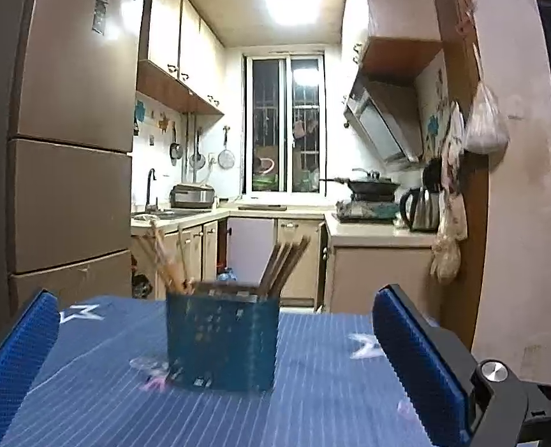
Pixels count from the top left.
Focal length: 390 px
camera-to-point 314,223 distance ... 3.11m.
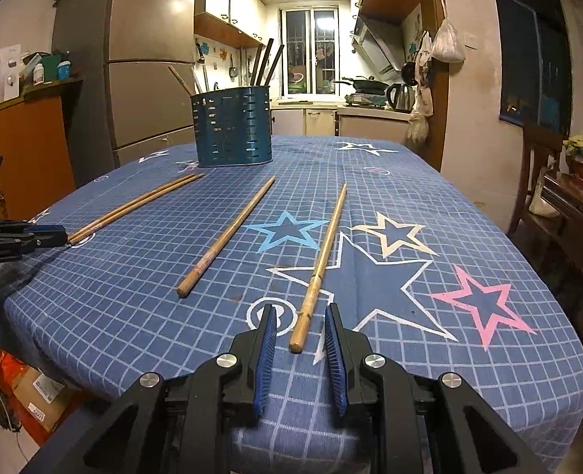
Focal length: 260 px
camera-to-point 401,340 distance ... 0.11m.
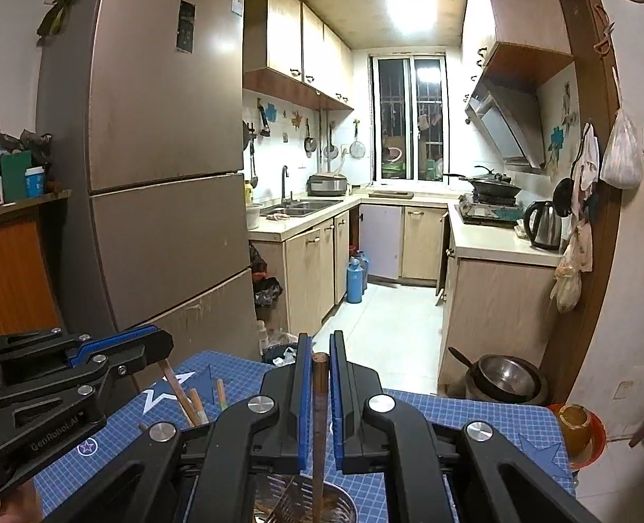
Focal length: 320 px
camera-to-point 438,274 distance ... 2.72m.
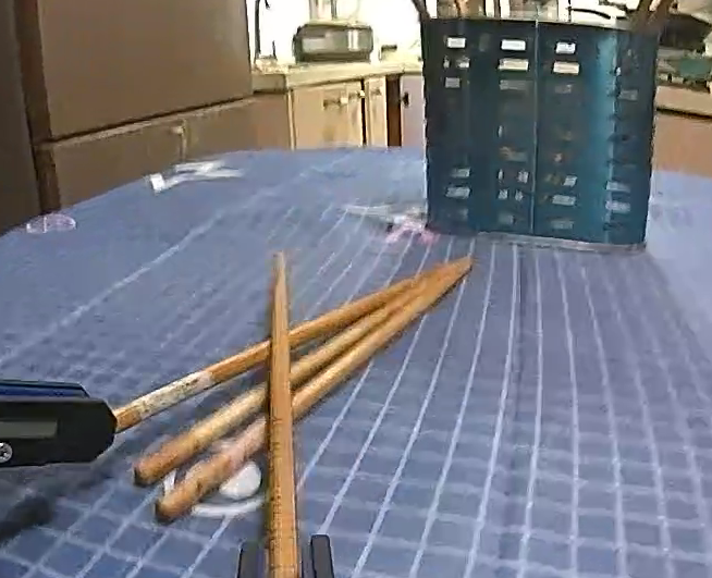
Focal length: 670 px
camera-to-point 230,305 distance ... 0.32m.
